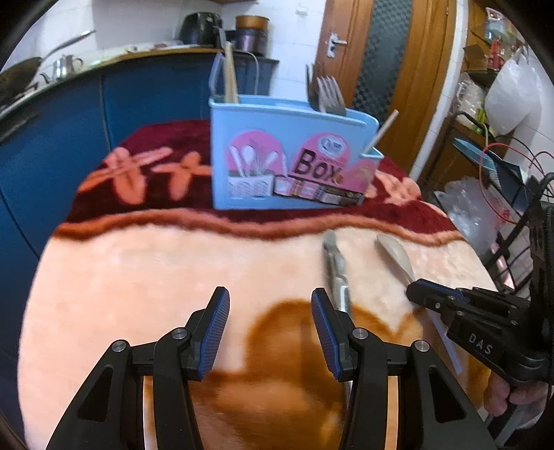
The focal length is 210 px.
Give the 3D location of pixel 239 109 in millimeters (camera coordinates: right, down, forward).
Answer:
(-26, -101, 148)

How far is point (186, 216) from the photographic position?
19.9 centimetres

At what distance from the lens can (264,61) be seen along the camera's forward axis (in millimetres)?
1032

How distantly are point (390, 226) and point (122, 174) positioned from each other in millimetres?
362

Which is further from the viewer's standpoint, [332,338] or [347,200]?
[347,200]

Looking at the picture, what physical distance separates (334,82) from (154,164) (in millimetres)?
258

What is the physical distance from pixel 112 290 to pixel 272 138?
0.600ft

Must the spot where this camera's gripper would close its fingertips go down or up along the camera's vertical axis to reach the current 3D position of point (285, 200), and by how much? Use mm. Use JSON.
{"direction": "up", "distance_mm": 72}

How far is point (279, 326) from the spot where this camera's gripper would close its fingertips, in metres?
0.028

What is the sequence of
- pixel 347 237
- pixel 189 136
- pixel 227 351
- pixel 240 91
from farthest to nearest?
pixel 240 91 → pixel 189 136 → pixel 347 237 → pixel 227 351

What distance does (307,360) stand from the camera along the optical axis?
122 millimetres

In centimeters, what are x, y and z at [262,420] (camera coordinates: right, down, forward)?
(-0.6, 10.8, 9.2)

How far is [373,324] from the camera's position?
0.473 feet

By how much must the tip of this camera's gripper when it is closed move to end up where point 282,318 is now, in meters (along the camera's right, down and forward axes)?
(0.007, 0.022, 0.012)

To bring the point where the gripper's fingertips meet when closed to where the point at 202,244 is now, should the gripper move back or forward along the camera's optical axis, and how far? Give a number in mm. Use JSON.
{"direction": "forward", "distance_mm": 45}

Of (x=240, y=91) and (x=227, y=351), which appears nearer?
(x=227, y=351)

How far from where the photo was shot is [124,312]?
12.3cm

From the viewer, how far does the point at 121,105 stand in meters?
0.435

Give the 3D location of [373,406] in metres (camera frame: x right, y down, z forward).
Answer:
(0.028, 0.048, 0.041)

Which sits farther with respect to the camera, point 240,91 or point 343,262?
point 240,91

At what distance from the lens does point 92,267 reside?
139 mm

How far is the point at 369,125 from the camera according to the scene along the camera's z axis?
22.5 cm

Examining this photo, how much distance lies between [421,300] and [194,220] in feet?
0.729

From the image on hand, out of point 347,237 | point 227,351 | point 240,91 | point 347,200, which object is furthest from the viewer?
point 240,91

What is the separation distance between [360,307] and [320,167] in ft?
0.442

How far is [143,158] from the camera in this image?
0.895 ft

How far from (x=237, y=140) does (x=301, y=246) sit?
0.109 m
